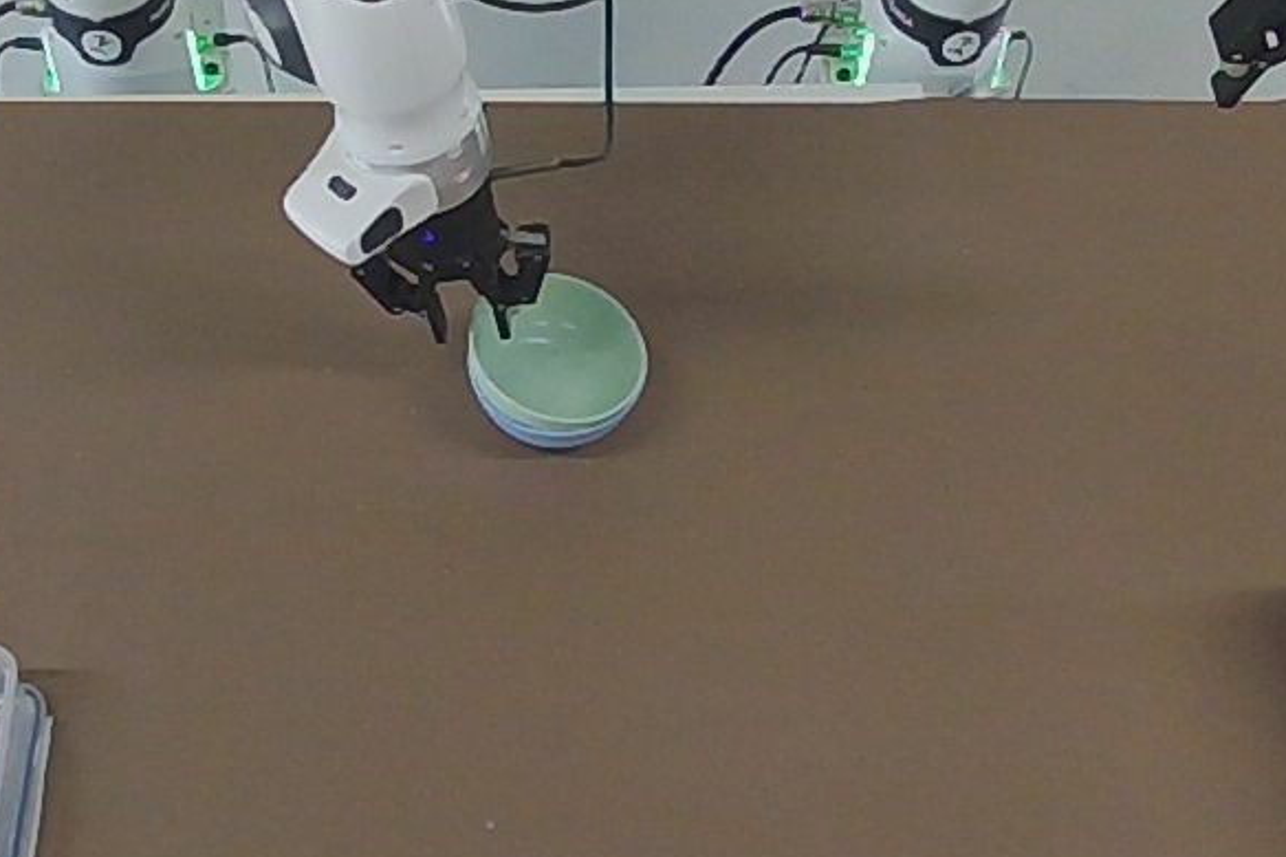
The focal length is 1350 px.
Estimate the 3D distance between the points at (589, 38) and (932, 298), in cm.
100.8
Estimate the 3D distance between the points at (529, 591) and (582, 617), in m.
0.042
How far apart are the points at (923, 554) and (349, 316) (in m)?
0.484
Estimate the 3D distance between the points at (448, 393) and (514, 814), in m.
0.331
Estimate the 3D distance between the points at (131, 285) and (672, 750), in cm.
57.6
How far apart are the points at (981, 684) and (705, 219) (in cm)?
45.0
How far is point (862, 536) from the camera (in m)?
0.993
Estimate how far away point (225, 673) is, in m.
0.923
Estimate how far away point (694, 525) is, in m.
0.995
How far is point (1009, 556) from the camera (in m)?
0.985
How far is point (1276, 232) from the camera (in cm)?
117.6
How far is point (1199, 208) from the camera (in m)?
1.184
